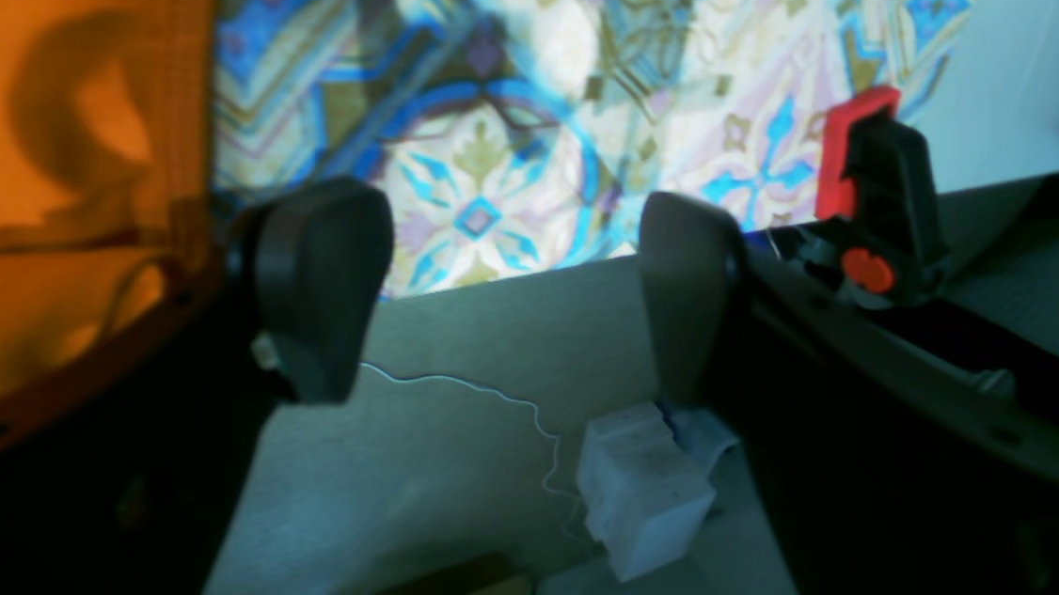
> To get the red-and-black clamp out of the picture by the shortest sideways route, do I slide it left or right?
right
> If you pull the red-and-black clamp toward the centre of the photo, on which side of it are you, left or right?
left
